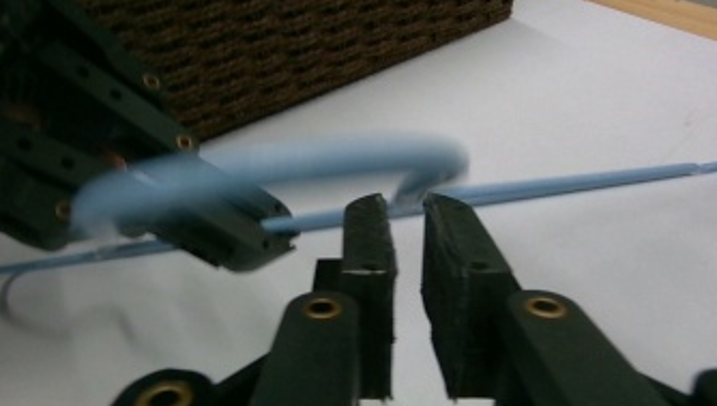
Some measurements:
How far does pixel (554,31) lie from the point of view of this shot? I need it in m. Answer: Depth: 0.35 m.
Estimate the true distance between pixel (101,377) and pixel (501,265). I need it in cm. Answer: 18 cm
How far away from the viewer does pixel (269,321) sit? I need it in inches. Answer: That's 8 in.
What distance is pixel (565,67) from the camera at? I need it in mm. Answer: Looks like 312 mm.
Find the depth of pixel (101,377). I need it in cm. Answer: Maybe 19 cm.
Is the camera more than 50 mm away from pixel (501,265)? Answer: yes
